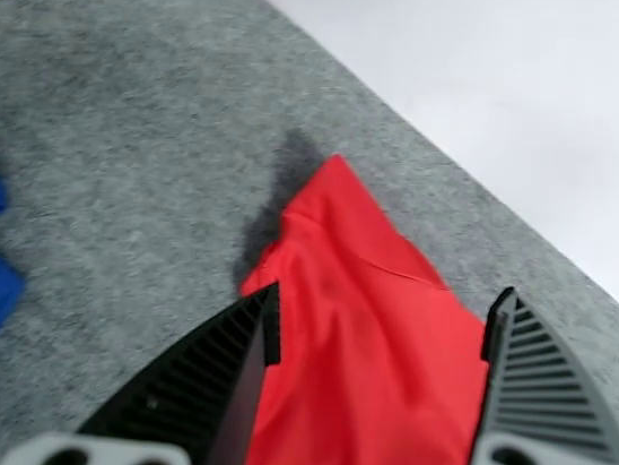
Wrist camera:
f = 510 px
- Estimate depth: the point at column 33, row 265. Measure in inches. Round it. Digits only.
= 11
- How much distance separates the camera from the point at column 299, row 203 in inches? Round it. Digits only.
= 13
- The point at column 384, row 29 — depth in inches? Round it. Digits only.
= 14
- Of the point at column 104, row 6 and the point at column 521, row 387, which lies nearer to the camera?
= point at column 521, row 387
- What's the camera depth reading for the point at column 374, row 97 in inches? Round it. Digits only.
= 15
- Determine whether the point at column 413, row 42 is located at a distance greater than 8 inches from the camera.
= Yes
